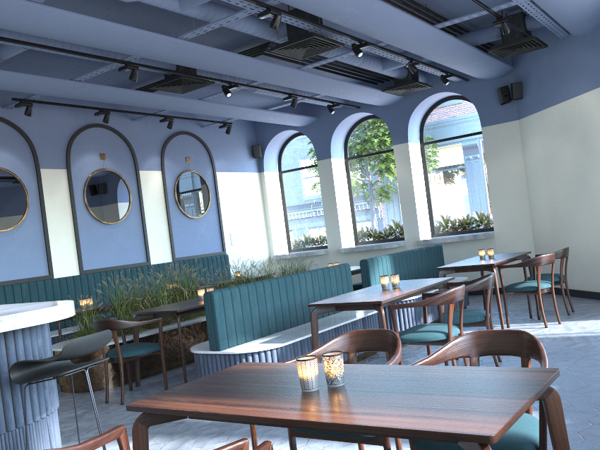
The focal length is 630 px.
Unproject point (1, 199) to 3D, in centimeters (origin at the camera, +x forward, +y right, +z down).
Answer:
(827, -388, -32)

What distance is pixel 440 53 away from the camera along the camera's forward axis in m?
7.89

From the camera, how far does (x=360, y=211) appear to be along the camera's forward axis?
11.9 metres

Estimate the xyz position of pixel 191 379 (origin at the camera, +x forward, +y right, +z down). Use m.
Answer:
(6.40, -1.11, 1.58)

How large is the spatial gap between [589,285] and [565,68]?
2.92 metres

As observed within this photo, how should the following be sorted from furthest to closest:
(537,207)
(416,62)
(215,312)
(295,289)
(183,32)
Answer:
(537,207)
(416,62)
(183,32)
(295,289)
(215,312)

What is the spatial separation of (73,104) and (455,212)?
6.35 m

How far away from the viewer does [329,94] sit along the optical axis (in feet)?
31.0

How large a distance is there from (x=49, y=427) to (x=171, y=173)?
7.41 metres

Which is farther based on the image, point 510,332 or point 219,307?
point 219,307

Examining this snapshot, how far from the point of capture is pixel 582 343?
18.8 feet

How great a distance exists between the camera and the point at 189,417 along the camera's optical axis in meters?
2.42

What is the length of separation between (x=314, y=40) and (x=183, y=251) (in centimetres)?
501

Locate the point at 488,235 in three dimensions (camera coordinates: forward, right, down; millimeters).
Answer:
(9821, 2986, 162)

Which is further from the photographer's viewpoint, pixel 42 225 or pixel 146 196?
pixel 146 196

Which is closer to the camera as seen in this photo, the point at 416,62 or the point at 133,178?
the point at 416,62

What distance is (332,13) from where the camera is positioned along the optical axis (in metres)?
6.00

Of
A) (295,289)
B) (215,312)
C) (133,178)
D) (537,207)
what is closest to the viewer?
(215,312)

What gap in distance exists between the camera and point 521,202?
380 inches

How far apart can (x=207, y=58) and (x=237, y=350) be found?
137 inches

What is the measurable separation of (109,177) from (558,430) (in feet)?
28.2

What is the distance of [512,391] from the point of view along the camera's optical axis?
1923 millimetres

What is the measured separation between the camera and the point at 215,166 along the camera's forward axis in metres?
11.6
